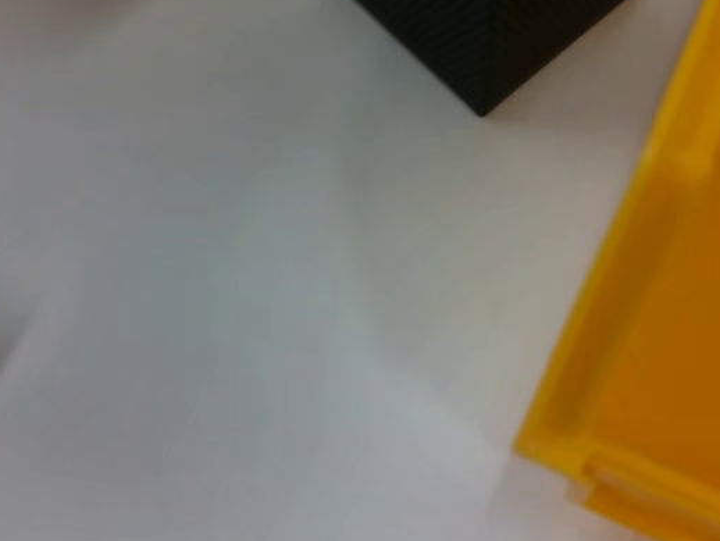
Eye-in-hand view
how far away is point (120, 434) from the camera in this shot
23.2 cm.
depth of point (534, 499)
21.8 cm.
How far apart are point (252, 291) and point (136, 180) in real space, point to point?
5.1 cm.
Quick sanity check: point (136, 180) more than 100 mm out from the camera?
Yes.
